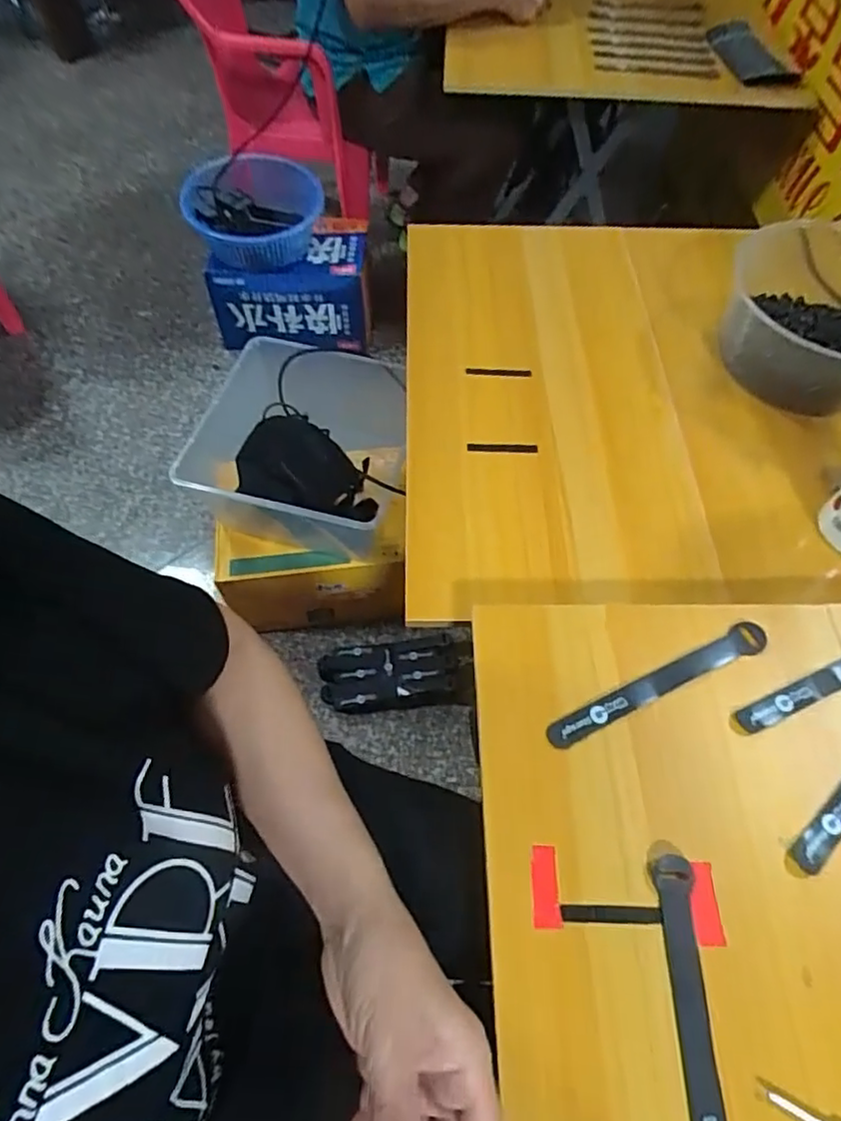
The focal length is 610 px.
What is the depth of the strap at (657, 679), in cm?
47.2
